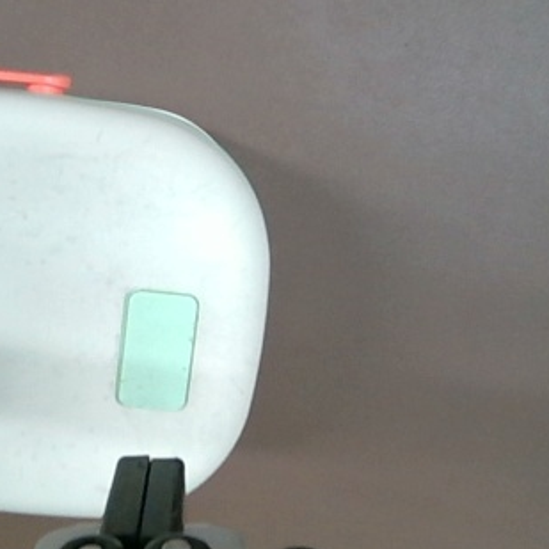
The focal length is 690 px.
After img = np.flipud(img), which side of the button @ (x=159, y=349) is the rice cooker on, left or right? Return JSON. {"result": "left"}
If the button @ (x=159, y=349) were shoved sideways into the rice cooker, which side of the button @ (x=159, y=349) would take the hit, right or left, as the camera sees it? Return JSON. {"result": "left"}
